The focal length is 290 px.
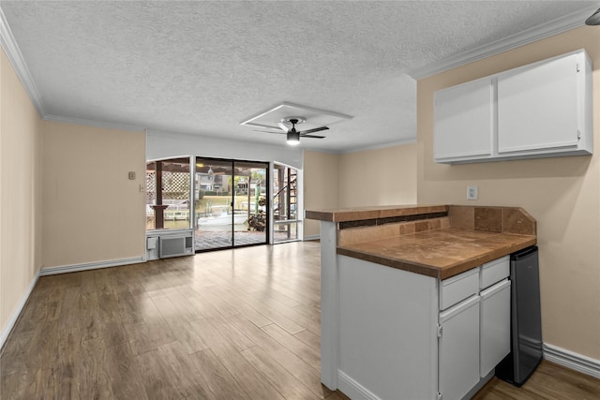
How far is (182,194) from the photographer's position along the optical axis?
616cm

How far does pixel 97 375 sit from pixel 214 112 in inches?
139

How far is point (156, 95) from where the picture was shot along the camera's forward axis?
3.68 metres

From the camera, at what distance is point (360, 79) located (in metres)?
3.27

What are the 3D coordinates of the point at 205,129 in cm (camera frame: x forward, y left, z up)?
(560, 181, 135)

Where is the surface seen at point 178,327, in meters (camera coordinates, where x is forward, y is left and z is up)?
(2.79, 1.16, -1.22)

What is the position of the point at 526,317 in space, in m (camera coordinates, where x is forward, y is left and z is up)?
(2.06, -1.60, -0.83)

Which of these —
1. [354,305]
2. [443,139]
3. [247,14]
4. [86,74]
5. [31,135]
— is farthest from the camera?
[31,135]

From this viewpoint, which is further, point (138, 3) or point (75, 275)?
point (75, 275)

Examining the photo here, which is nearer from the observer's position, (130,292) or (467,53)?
(467,53)

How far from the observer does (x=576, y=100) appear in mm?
1932

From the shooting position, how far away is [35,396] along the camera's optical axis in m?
1.84

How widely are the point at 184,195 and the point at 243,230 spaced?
166 centimetres

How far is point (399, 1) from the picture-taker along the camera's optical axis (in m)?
1.94

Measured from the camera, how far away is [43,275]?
4.51m

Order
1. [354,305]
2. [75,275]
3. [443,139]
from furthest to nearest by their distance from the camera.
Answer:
1. [75,275]
2. [443,139]
3. [354,305]

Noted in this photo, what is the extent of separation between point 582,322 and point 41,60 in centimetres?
502

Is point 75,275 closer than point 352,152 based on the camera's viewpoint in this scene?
Yes

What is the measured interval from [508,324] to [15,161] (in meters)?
4.47

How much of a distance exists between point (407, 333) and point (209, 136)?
572cm

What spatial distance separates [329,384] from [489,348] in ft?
3.34

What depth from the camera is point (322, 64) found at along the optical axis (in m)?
2.88

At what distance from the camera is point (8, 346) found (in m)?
2.44
